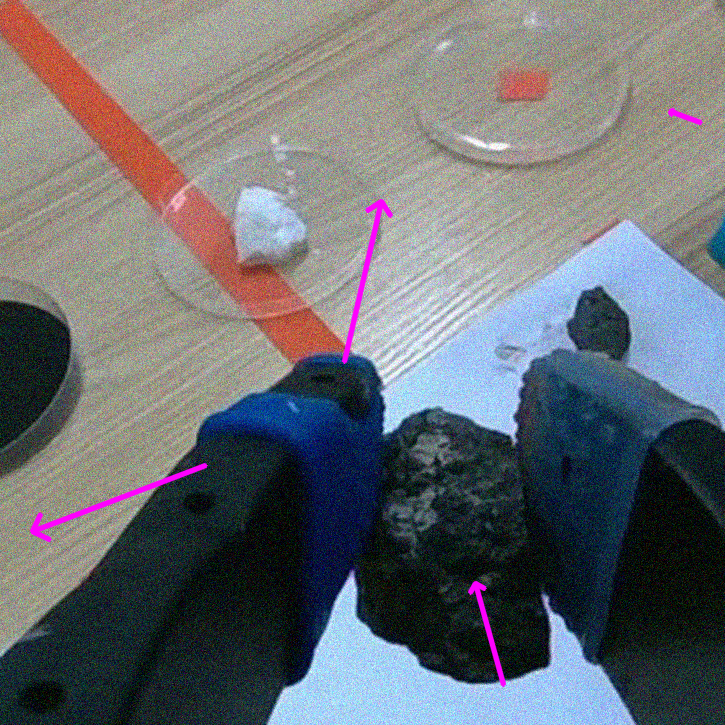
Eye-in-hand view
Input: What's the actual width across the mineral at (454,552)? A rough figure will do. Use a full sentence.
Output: A grasp on the mineral at (454,552) requires a jaw opening of about 22 mm.
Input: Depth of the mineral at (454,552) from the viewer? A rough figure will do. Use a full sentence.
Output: From where the picture was taken, the mineral at (454,552) is about 135 mm away.
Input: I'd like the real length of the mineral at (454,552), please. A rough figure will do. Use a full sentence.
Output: Tip to tip, the mineral at (454,552) measures about 37 mm.
